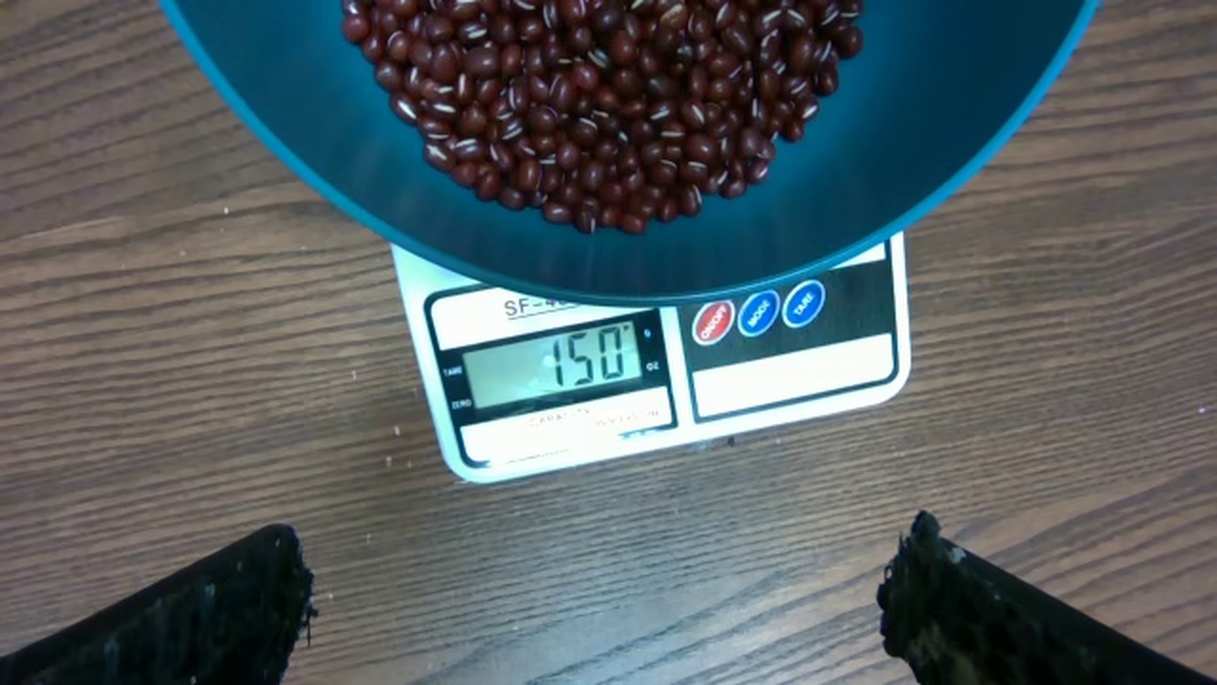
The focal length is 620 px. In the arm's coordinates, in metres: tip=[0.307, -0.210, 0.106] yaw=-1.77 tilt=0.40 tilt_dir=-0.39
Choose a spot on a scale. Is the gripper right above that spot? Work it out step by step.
Scale: at (567, 383)
Going straight down, the gripper lands at: (582, 430)
Offset right in the picture ≈ -0.005 m
Offset up in the picture ≈ 0.015 m
Picture right, in the arm's axes = (cos(yaw), sin(yaw)) = (cos(-1.77), sin(-1.77)) = (-0.198, -0.980)
Picture up, in the arm's axes = (-sin(yaw), cos(yaw)) = (0.980, -0.198)
Move = offset right · picture right + offset up · picture up = -0.005 · (-0.198, -0.980) + 0.015 · (0.980, -0.198) = (0.016, 0.002) m
Goal = tip + move = (0.307, -0.210) + (0.016, 0.002) = (0.323, -0.208) m
Distance to move = √(0.016² + 0.002²) = 0.016 m
Lined up (within 0.02 m)? 0.016 < 0.02, so yes
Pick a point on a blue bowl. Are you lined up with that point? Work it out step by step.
Blue bowl: at (947, 77)
Going straight down, the gripper lands at: (582, 430)
Offset right in the picture ≈ 0.072 m
Offset up in the picture ≈ 0.087 m
Picture right, in the arm's axes = (cos(yaw), sin(yaw)) = (cos(-1.77), sin(-1.77)) = (-0.198, -0.980)
Picture up, in the arm's axes = (-sin(yaw), cos(yaw)) = (0.980, -0.198)
Move = offset right · picture right + offset up · picture up = 0.072 · (-0.198, -0.980) + 0.087 · (0.980, -0.198) = (0.071, -0.088) m
Goal = tip + move = (0.307, -0.210) + (0.071, -0.088) = (0.378, -0.298) m
Distance to move = √(0.071² + (-0.088)²) = 0.113 m
Lined up (within 0.02 m)? 0.113 ≥ 0.02, so no
